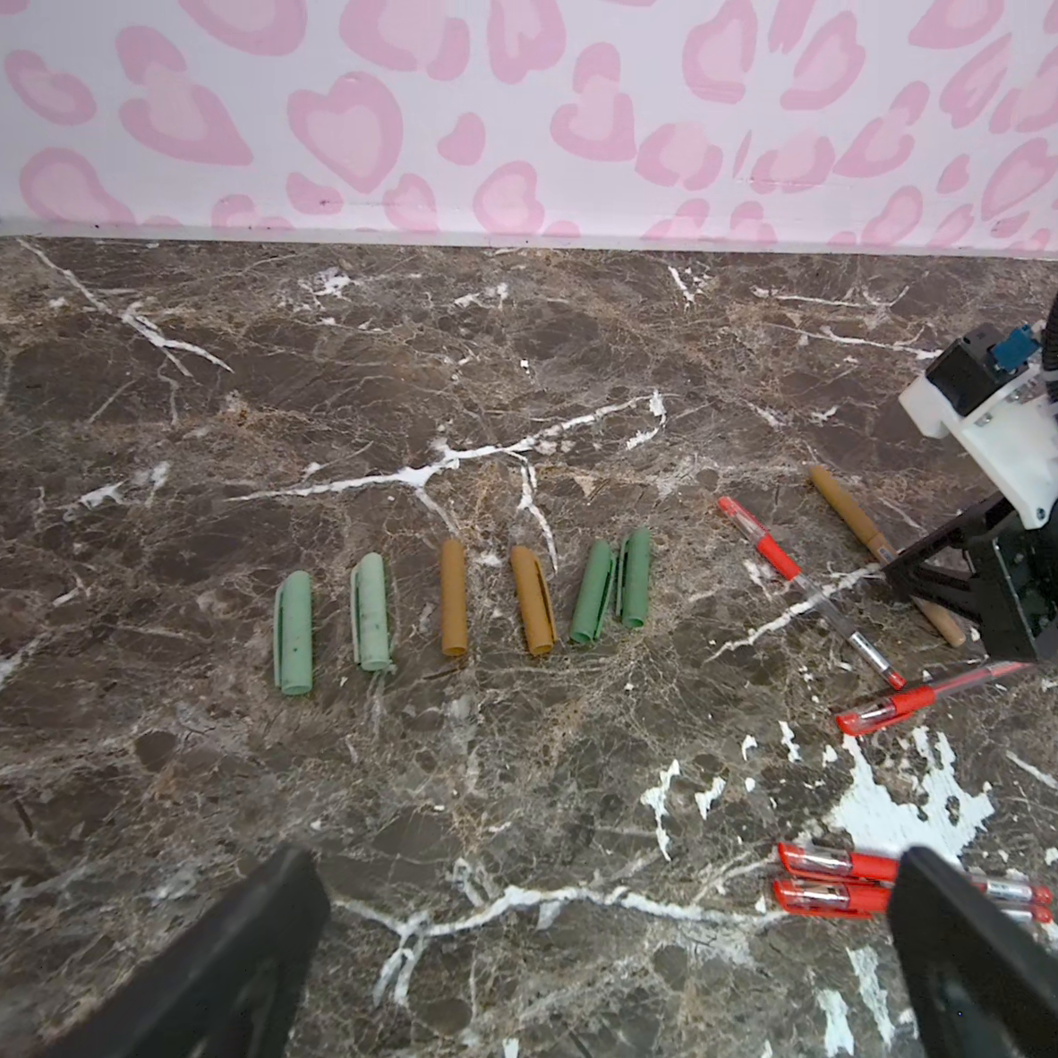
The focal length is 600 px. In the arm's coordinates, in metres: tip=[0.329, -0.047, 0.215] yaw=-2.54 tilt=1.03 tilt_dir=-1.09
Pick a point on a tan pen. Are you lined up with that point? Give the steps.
Tan pen: at (828, 486)
Where the gripper would land if it went straight down: (510, 910)
Offset right in the image ≈ 0.196 m
Offset up in the image ≈ 0.232 m
Image right, in the arm's axes = (cos(yaw), sin(yaw)) = (cos(-2.54), sin(-2.54)) = (-0.824, -0.566)
Image up, in the arm's axes = (-sin(yaw), cos(yaw)) = (0.566, -0.824)
Move = offset right × image right + offset up × image up = 0.196 × (-0.824, -0.566) + 0.232 × (0.566, -0.824) = (-0.030, -0.302) m
New position = tip + move = (0.329, -0.047) + (-0.030, -0.302) = (0.299, -0.349) m
Length of the move = √((-0.030)² + (-0.302)²) = 0.303 m
Lined up (within 0.02 m)? 0.303 ≥ 0.02, so no
